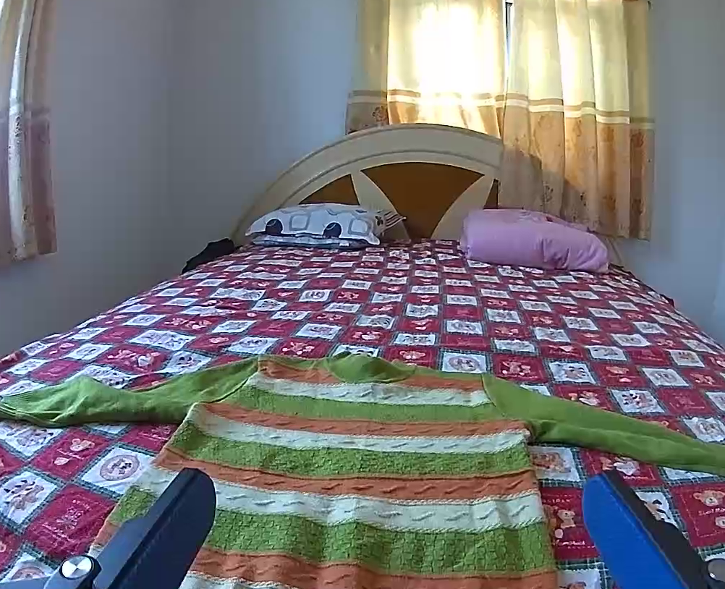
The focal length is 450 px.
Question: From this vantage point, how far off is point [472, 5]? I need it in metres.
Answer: 1.800 metres

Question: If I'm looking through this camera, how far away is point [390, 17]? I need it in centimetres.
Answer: 189.8 centimetres

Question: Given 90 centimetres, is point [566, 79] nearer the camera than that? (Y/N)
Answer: N

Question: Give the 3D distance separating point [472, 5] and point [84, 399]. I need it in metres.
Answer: 2.206 metres

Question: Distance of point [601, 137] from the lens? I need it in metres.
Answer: 1.786 metres

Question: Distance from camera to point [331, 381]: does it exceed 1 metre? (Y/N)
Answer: N

